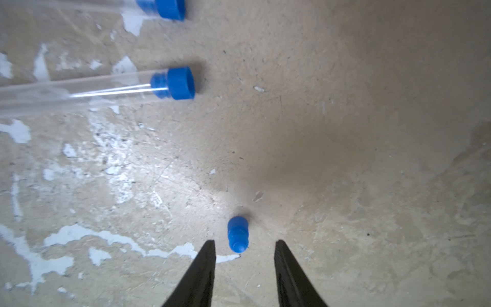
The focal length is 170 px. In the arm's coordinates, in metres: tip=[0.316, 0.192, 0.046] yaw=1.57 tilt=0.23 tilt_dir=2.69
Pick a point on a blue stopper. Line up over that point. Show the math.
Blue stopper: pixel (237, 226)
Going straight down, the gripper lands at: (240, 211)
Gap right in the image ≈ -0.002 m
Gap up in the image ≈ -0.006 m
Image right, in the arm's axes = (cos(yaw), sin(yaw)) = (cos(1.57), sin(1.57)) = (0.001, 1.000)
Image up, in the arm's axes = (-sin(yaw), cos(yaw)) = (-1.000, 0.001)
Move = gap right * image right + gap up * image up = -0.002 * (0.001, 1.000) + (-0.006) * (-1.000, 0.001) = (0.006, -0.002) m
Target = tip + move = (0.316, 0.192) + (0.006, -0.002) = (0.322, 0.190) m
Distance to move = sqrt(0.006^2 + (-0.002)^2) = 0.006 m
Lined up before the move (within 0.02 m)? 0.006 < 0.02, so yes
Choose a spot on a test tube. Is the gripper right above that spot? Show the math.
Test tube: pixel (77, 94)
Going straight down, the gripper lands at: (240, 211)
Gap right in the image ≈ -0.095 m
Gap up in the image ≈ 0.078 m
Image right, in the arm's axes = (cos(yaw), sin(yaw)) = (cos(1.57), sin(1.57)) = (0.001, 1.000)
Image up, in the arm's axes = (-sin(yaw), cos(yaw)) = (-1.000, 0.001)
Move = gap right * image right + gap up * image up = -0.095 * (0.001, 1.000) + 0.078 * (-1.000, 0.001) = (-0.078, -0.095) m
Target = tip + move = (0.316, 0.192) + (-0.078, -0.095) = (0.238, 0.097) m
Distance to move = sqrt((-0.078)^2 + (-0.095)^2) = 0.123 m
Lined up (within 0.02 m)? 0.123 >= 0.02, so no
